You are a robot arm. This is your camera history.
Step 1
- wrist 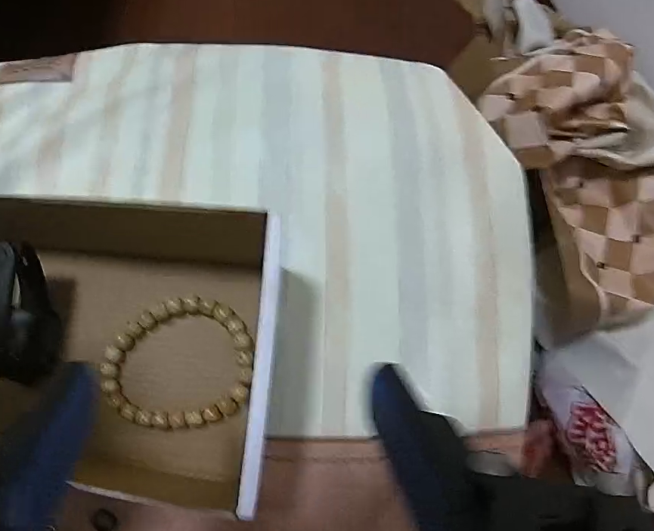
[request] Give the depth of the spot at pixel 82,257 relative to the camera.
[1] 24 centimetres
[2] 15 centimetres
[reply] 1
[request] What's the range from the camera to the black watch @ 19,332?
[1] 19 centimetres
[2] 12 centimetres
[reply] 1
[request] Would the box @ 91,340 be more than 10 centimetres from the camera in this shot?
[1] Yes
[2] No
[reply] 1
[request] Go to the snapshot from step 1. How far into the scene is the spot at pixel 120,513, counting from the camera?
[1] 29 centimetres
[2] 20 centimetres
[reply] 2
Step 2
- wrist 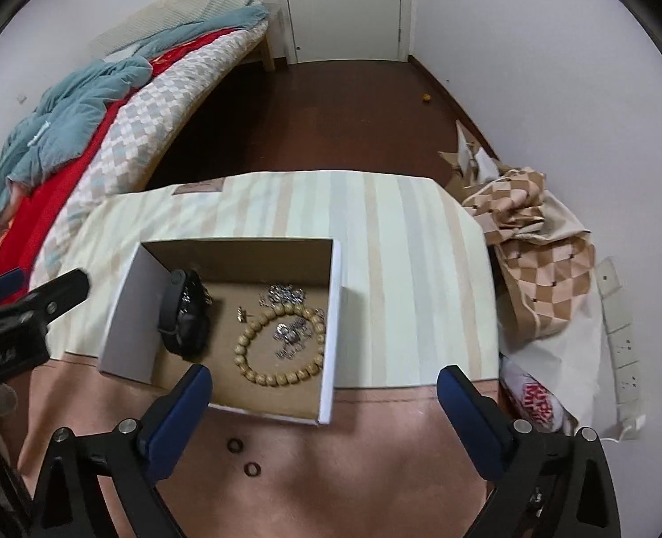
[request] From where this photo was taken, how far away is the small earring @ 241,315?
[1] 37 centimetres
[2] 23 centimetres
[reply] 2
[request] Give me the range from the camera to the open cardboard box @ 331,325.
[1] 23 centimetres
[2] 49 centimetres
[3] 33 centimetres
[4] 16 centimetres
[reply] 4
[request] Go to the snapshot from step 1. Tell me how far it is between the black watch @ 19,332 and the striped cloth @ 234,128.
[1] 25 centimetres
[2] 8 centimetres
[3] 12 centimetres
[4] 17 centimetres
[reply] 4
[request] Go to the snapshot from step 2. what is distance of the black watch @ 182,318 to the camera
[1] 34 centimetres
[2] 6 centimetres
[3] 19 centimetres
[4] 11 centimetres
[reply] 3
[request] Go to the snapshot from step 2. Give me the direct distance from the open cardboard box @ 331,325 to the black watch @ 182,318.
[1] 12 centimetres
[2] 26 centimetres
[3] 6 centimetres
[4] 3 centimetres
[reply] 1
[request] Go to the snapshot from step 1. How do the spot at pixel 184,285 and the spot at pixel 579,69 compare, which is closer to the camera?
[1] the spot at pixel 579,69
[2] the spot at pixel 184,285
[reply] 2
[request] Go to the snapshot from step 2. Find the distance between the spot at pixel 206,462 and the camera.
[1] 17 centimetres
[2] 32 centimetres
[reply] 1
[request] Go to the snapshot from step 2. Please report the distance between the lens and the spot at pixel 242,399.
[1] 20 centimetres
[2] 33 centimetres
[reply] 1
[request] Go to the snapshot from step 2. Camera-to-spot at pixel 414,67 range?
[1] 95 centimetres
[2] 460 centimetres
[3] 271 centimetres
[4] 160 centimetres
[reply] 4
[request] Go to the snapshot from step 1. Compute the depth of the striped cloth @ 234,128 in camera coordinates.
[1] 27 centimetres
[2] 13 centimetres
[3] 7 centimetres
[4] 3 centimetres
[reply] 1
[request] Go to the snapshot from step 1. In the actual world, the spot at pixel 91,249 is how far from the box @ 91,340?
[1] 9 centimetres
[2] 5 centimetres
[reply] 2
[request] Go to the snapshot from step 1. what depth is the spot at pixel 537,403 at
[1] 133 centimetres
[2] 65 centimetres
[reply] 2
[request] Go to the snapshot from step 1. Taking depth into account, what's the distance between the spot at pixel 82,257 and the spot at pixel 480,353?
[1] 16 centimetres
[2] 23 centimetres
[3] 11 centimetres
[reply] 2
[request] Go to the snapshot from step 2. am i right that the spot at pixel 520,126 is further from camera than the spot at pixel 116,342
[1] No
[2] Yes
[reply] 2
